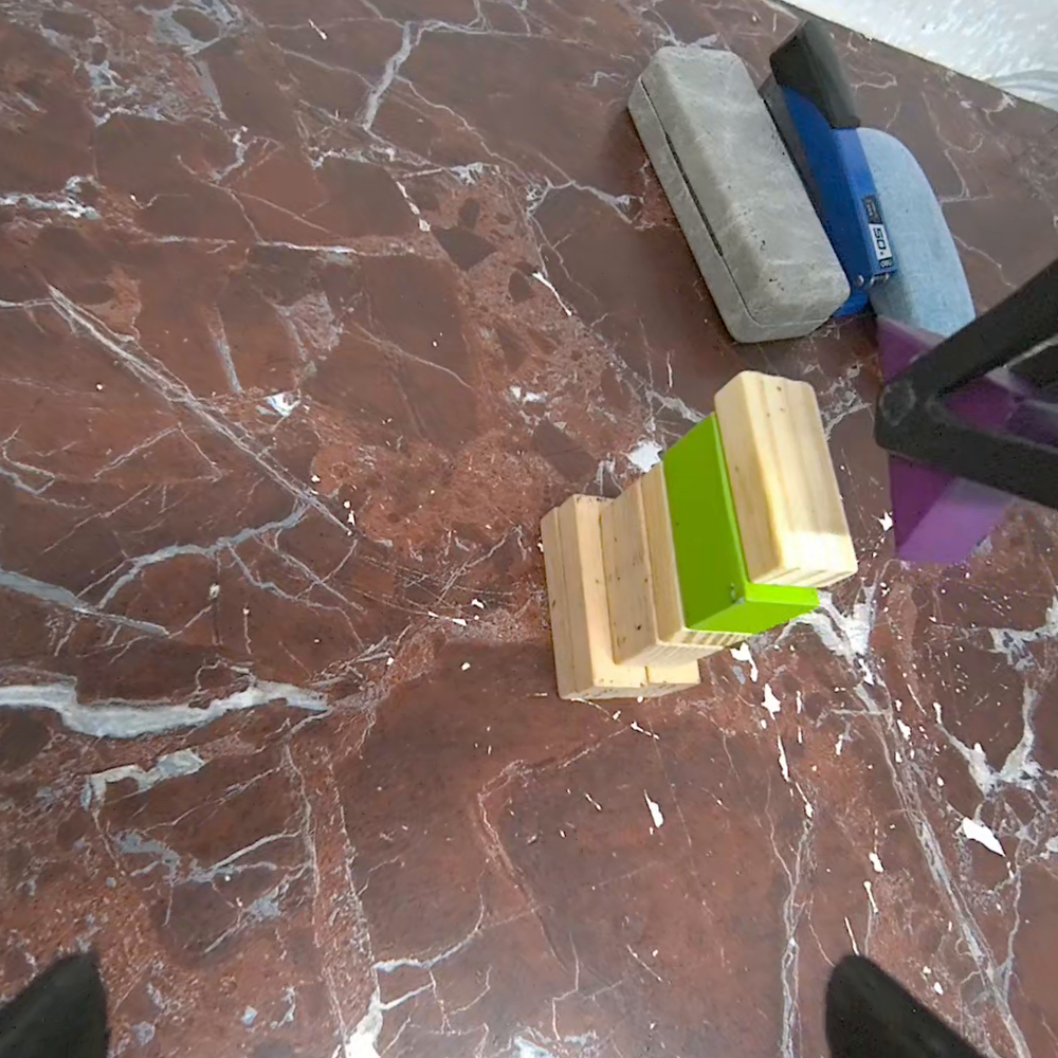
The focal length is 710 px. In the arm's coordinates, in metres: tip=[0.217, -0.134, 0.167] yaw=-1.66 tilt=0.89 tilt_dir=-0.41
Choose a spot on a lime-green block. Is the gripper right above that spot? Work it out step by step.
Lime-green block: pixel (727, 605)
Where the gripper would land: (289, 937)
Error right in the image ≈ 0.111 m
Error up in the image ≈ 0.088 m
Image right, in the arm's axes = (cos(yaw), sin(yaw)) = (cos(-1.66), sin(-1.66)) = (-0.089, -0.996)
Image up, in the arm's axes = (-sin(yaw), cos(yaw)) = (0.996, -0.089)
Move = error right × image right + error up × image up = 0.111 × (-0.089, -0.996) + 0.088 × (0.996, -0.089) = (0.078, -0.118) m
New position = tip + move = (0.217, -0.134) + (0.078, -0.118) = (0.295, -0.252) m
Length of the move = √(0.078² + (-0.118)²) = 0.141 m
Lined up (within 0.02 m)? 0.141 ≥ 0.02, so no
